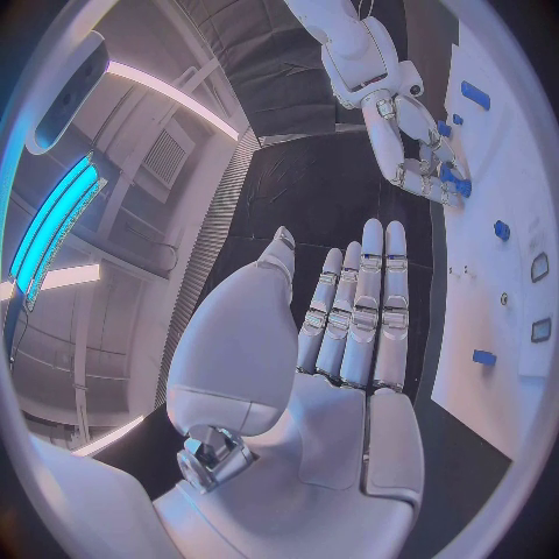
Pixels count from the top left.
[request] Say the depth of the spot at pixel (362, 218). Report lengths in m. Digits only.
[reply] 0.71
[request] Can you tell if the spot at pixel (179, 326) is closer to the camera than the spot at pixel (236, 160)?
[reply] Yes.
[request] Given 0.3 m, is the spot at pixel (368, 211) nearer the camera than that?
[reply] No.
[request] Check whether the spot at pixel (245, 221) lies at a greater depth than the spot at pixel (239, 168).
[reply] No.
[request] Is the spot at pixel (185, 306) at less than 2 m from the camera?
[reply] Yes.
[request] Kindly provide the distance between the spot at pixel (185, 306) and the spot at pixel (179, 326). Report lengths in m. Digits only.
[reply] 0.15
